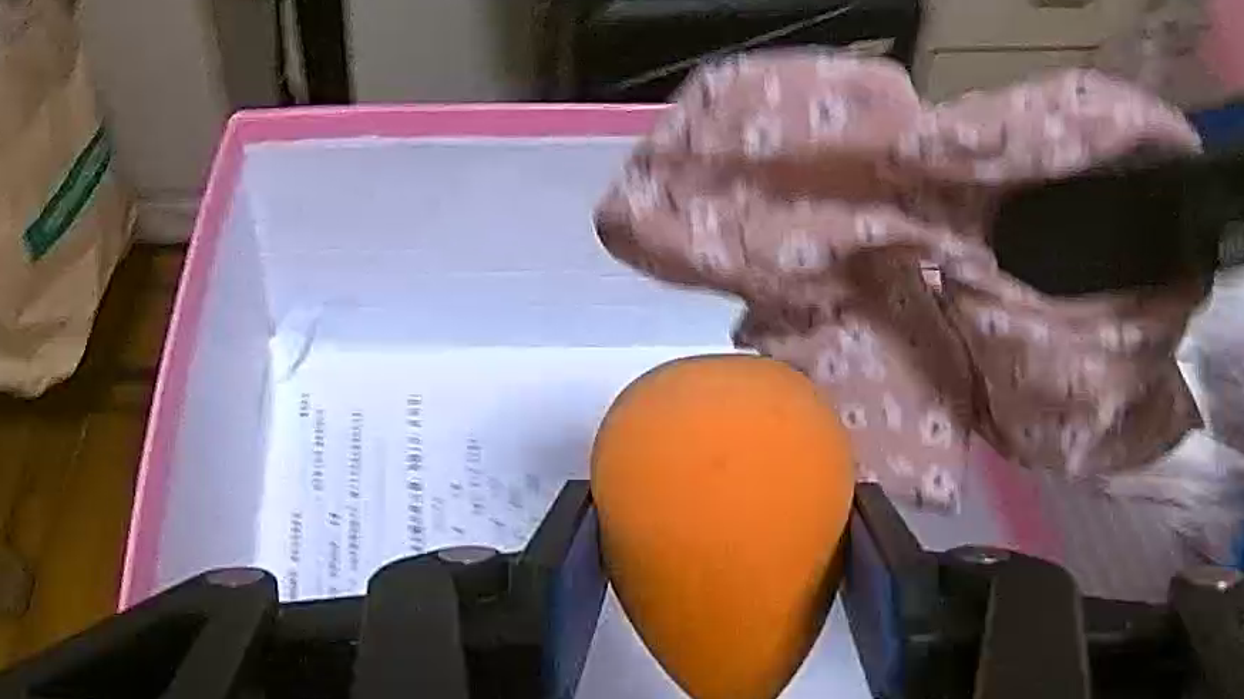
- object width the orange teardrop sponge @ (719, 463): 3 centimetres
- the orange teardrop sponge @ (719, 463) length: 5 centimetres
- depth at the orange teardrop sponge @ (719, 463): 14 centimetres
